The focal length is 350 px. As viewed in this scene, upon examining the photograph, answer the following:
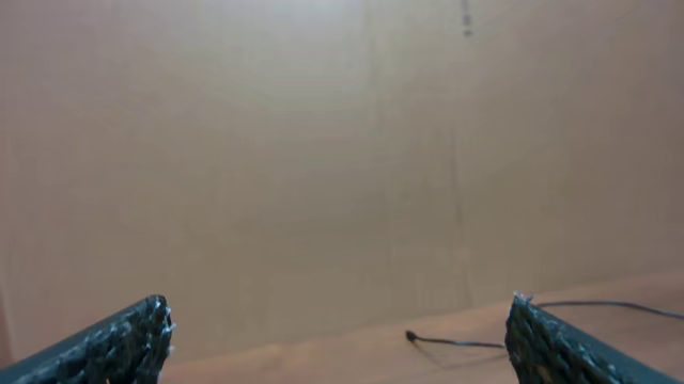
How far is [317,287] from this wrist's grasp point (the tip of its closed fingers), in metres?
0.567

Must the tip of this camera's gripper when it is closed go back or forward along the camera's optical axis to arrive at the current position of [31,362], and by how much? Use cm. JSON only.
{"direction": "back", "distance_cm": 3.6}

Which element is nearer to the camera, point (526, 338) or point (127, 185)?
point (526, 338)

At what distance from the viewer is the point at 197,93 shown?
60.5 centimetres

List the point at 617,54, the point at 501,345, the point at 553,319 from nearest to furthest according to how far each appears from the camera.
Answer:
the point at 553,319, the point at 501,345, the point at 617,54

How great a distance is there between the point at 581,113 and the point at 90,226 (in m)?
0.940

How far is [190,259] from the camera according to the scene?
2.022ft

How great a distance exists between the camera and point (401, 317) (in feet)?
2.172

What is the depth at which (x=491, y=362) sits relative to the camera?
492 millimetres

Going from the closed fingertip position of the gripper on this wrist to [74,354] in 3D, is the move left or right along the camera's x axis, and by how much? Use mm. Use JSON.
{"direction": "left", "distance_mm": 48}

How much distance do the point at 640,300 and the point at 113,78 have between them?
3.250 feet

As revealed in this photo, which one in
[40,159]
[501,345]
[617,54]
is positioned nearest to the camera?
[501,345]

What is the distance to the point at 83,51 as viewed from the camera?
0.583m

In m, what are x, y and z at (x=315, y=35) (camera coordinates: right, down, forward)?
(-0.049, -0.281, 0.620)

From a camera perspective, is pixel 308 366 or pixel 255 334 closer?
pixel 308 366

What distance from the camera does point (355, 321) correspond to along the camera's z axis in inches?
25.70

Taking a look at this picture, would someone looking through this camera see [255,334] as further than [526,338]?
Yes

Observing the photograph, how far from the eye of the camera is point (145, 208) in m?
0.604

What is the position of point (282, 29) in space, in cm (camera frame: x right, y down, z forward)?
(-10.7, -29.0, 61.4)

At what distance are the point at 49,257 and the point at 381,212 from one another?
0.584 metres

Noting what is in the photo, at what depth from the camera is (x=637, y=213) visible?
708mm

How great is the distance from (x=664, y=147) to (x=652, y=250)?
21.3 centimetres

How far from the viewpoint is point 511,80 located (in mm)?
661

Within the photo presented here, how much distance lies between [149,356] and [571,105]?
2.631 feet

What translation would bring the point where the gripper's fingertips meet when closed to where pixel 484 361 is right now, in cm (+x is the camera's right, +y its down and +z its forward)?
(20.5, 20.9, 40.1)

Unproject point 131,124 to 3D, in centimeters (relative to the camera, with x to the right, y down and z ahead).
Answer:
(-36.5, -11.8, 59.6)

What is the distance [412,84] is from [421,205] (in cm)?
22.6
